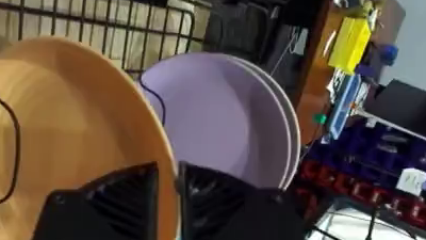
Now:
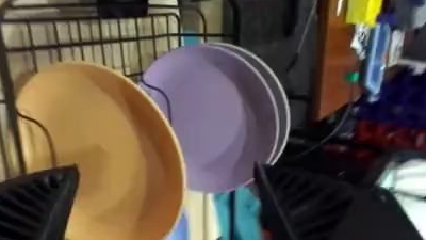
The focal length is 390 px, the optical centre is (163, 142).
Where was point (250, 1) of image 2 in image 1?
[236, 20]
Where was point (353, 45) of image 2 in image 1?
[328, 88]
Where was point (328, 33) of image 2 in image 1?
[310, 71]
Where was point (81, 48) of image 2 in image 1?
[80, 25]
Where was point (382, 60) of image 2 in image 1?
[348, 108]
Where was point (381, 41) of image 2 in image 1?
[352, 90]
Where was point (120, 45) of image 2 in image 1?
[126, 33]
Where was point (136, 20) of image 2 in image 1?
[150, 9]
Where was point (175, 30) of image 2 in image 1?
[186, 31]
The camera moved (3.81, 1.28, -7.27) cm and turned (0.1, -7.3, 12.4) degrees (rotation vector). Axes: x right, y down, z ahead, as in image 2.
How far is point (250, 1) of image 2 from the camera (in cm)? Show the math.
Same point in image 1: (236, 20)
Lens distortion: small
Without the rotation = (236, 20) rotated by (-0.1, 7.3, -12.4) degrees = (259, -1)
Shift in x = 259 - 250 = 9 px, too small to triangulate
Depth by eye ≈ 262.6 cm
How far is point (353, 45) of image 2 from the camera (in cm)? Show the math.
Same point in image 1: (328, 88)
Lens distortion: small
Without the rotation = (328, 88) rotated by (-0.1, 7.3, -12.4) degrees = (373, 43)
Shift in x = 373 - 353 = 20 px
Pixels from centre = 373 - 163 = 210 px
Depth = (focal length · move right - pixels from centre · move ahead) / shift = (390 · 3.81 - 210 · (-7.27)) / 20 = (1485.9 - (-1526.7)) / 20 = 3012.6 / 20 = 150.6 cm
